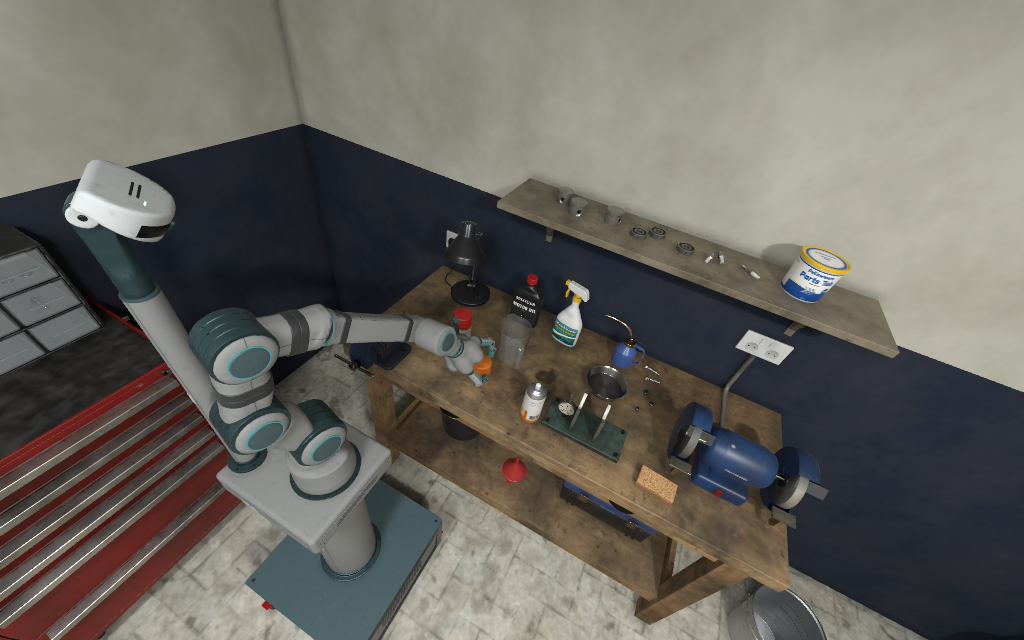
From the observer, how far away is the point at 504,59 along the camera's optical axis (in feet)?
3.86

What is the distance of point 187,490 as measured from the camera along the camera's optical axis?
1358 millimetres

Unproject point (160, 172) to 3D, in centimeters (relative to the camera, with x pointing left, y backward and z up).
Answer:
(119.6, -131.1, 50.2)

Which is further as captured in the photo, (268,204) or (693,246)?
(268,204)

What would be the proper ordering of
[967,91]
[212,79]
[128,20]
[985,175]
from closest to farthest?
1. [967,91]
2. [985,175]
3. [128,20]
4. [212,79]

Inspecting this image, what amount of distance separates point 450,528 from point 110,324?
1.48m

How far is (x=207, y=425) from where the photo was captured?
132.1cm

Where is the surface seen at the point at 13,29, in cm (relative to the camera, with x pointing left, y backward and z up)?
(120.8, -93.4, 70.4)

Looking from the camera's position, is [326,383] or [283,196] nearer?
[283,196]

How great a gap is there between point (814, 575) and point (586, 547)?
1205mm

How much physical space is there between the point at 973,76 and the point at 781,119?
0.32m

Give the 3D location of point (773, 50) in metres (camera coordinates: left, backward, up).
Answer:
(-0.611, -0.900, 0.629)

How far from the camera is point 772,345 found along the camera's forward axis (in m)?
1.28

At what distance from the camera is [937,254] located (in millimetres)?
973

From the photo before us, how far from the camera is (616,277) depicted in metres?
1.42

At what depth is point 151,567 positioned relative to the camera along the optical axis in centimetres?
135.5

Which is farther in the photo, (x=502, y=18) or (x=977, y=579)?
(x=977, y=579)

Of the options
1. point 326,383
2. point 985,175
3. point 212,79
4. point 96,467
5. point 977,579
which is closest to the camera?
point 985,175

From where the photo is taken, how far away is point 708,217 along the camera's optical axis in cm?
116.6

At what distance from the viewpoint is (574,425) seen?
4.062ft

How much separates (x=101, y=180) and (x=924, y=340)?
1.83m

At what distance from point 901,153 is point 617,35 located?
0.74 meters

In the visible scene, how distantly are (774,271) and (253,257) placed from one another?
204.1 centimetres
